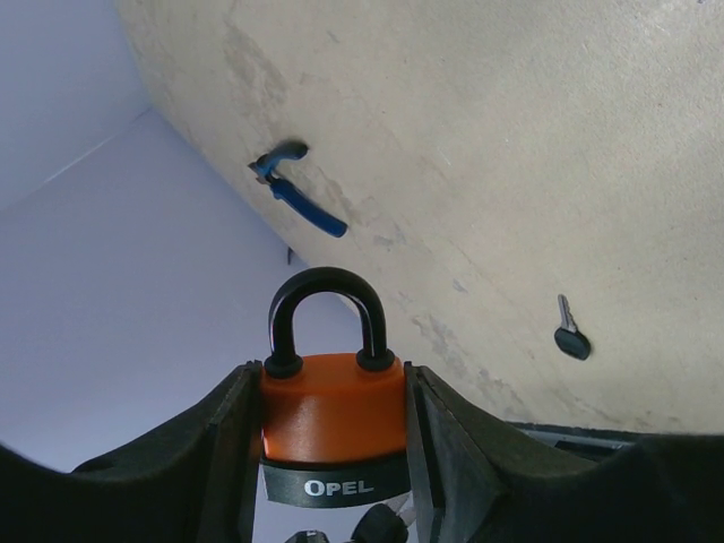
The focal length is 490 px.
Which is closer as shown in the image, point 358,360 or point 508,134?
point 358,360

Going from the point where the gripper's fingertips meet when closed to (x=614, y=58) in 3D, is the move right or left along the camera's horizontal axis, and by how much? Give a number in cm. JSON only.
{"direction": "right", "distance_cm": 11.0}

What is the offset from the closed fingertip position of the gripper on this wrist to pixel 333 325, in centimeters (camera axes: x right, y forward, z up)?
(-4.0, 64.8, -5.9)

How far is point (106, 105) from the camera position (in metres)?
0.730

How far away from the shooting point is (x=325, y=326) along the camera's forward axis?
79.3cm

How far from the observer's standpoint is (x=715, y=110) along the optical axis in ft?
0.623

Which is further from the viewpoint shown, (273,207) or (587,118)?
(273,207)

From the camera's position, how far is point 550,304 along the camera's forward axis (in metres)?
0.362

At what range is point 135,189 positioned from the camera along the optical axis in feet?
2.569

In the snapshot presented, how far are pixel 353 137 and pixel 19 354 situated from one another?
2.028 ft

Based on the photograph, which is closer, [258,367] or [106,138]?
[258,367]

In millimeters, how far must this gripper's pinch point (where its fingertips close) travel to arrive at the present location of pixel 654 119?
171

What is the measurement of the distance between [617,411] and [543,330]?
0.089m

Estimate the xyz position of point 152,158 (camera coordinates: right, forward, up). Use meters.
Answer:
(-0.348, 0.800, 0.186)

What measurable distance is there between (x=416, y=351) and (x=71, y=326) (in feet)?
1.679

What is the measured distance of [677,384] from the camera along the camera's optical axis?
12.63 inches

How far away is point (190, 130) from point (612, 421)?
0.660 m

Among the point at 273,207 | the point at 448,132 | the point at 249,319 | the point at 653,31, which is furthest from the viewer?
the point at 249,319

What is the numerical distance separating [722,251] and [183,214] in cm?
72.6

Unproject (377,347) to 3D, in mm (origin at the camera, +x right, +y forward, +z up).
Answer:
(4, 138, -21)

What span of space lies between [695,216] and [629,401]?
20.0 centimetres

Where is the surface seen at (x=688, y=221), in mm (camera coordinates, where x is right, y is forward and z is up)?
(151, 232, 23)

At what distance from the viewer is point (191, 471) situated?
2.82 inches

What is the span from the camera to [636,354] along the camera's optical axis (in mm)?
329

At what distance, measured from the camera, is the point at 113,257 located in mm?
751

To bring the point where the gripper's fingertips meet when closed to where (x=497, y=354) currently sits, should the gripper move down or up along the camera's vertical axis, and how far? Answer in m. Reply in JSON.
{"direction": "down", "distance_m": 0.055}

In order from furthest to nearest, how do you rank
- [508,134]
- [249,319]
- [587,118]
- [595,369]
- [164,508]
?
[249,319]
[595,369]
[508,134]
[587,118]
[164,508]
